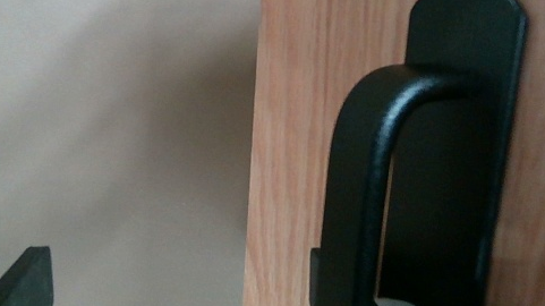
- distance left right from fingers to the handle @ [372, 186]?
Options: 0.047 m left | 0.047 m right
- 0.047 m right
